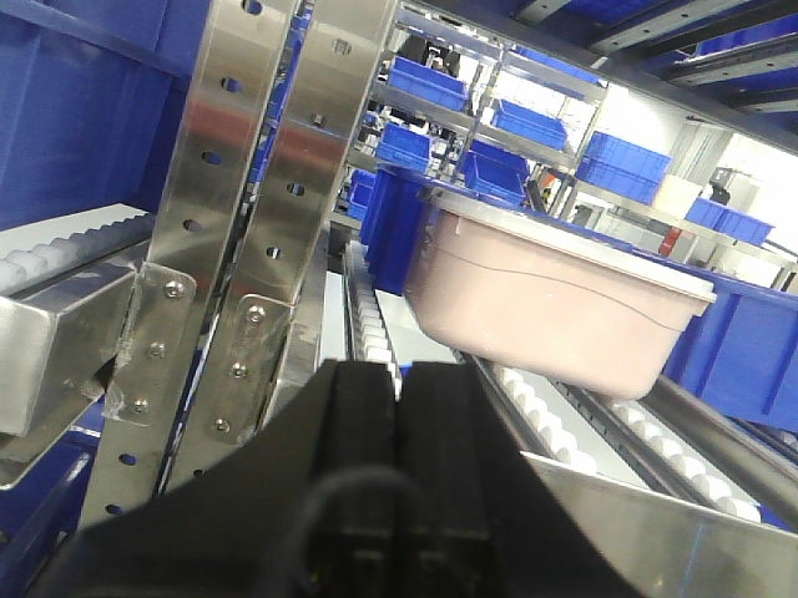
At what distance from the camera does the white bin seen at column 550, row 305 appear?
Roughly 613mm from the viewpoint.
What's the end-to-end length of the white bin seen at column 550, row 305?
About 303mm.
